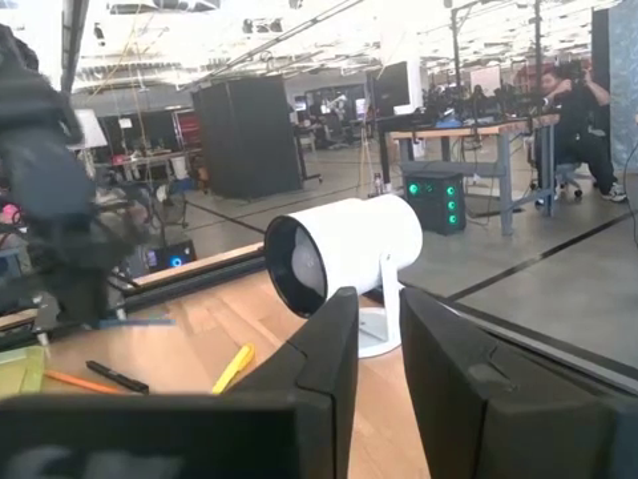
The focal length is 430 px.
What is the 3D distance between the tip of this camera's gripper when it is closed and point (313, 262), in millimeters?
350

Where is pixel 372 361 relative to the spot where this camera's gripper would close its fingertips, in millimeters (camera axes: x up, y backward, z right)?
(-113, -349, 43)

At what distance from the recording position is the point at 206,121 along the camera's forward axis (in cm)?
493.9

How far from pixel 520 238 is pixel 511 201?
0.30 meters

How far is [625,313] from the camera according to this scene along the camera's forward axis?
2.03 m

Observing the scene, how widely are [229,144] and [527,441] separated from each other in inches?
198.37

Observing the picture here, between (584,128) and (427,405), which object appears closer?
(427,405)

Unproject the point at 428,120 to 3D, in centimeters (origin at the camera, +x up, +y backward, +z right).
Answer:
(96.8, -342.0, 89.6)

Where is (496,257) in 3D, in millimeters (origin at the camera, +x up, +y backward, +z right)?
(-124, -2920, 1242)

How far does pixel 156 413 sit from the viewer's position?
1.34 inches

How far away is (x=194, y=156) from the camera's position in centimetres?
497.0

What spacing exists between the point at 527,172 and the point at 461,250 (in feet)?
3.74

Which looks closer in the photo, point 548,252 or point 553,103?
point 548,252

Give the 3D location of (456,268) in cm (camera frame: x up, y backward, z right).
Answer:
(-19.3, -286.0, 93.8)

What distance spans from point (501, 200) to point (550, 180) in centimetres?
58.2

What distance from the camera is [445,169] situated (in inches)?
138.61

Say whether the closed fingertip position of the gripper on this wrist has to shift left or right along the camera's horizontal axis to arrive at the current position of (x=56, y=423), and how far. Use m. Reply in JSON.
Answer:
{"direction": "left", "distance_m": 0.037}

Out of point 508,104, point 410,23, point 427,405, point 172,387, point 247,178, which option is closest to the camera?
point 427,405

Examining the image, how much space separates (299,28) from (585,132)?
3.21 m

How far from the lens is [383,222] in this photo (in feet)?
1.49

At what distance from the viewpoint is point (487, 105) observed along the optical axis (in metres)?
3.22

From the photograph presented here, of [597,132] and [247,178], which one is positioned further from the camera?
[247,178]

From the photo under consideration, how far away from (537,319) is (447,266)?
0.86 meters

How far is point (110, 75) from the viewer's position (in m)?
4.63

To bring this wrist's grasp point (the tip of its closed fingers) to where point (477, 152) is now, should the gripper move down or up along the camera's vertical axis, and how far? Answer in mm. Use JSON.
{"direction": "up", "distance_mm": 755}

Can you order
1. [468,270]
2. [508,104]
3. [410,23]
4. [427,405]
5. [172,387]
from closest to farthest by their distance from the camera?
1. [427,405]
2. [172,387]
3. [468,270]
4. [508,104]
5. [410,23]

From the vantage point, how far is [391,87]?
346.7 centimetres
